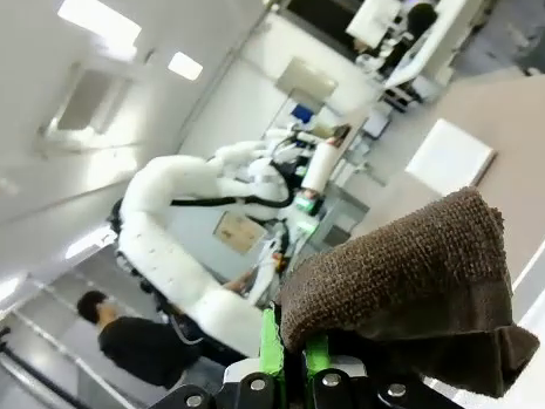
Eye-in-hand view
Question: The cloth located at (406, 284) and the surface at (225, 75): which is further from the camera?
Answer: surface at (225, 75)

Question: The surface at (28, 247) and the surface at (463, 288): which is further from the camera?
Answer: surface at (28, 247)

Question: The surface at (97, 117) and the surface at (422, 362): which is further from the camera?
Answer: surface at (97, 117)

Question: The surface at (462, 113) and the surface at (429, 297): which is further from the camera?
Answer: surface at (462, 113)

